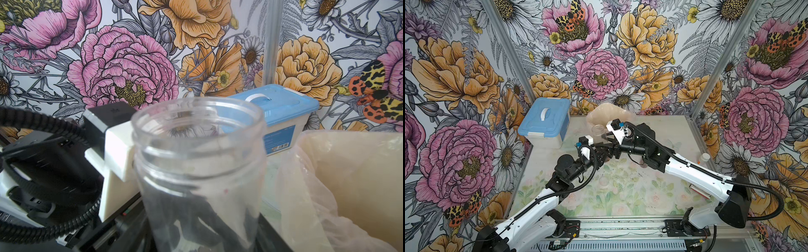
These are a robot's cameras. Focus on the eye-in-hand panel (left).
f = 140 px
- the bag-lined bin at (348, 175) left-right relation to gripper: Right
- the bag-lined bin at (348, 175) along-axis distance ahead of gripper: 13.0 cm
